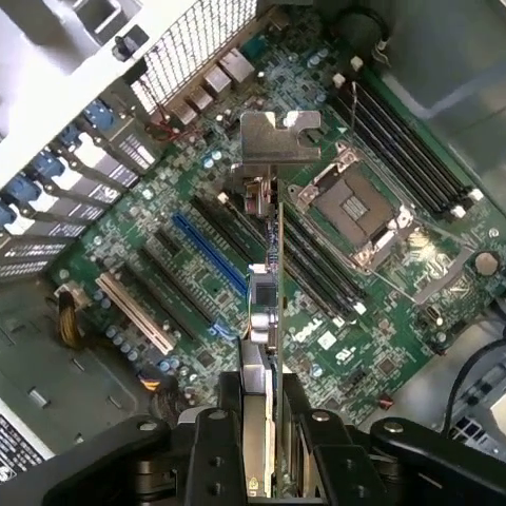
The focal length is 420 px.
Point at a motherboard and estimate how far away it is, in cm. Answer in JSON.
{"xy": [401, 252], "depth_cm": 35.4}
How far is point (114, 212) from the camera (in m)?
0.356
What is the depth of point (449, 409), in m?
0.329
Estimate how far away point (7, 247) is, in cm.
25.5
